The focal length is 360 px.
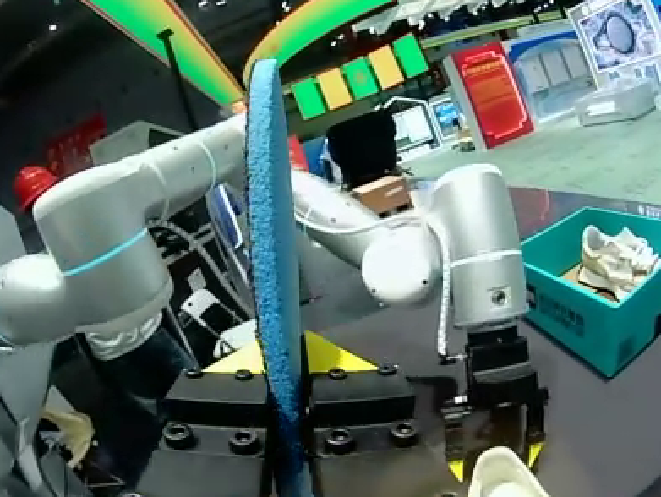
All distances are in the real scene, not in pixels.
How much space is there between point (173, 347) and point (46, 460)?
2.845 ft

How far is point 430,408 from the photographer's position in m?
0.585

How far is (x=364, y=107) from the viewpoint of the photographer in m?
7.733

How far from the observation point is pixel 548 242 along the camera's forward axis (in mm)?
750

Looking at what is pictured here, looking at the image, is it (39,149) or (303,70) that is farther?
(303,70)

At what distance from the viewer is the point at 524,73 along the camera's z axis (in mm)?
6434

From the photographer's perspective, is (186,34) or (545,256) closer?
(545,256)

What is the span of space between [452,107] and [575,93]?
301.9cm

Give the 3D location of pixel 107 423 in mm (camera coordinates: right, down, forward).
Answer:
(-1704, 1476, 2214)

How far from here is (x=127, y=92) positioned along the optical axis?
615.6 centimetres

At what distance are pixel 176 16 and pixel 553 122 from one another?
26.738 ft

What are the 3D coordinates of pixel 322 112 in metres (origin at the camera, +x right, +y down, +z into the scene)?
(-0.154, -3.026, 7.597)

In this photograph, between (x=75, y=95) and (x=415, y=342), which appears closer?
(x=415, y=342)

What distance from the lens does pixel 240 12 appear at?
6551 mm

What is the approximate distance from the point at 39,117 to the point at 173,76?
3169 millimetres

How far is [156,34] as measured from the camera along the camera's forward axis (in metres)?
5.586

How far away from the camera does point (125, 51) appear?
600.9 cm
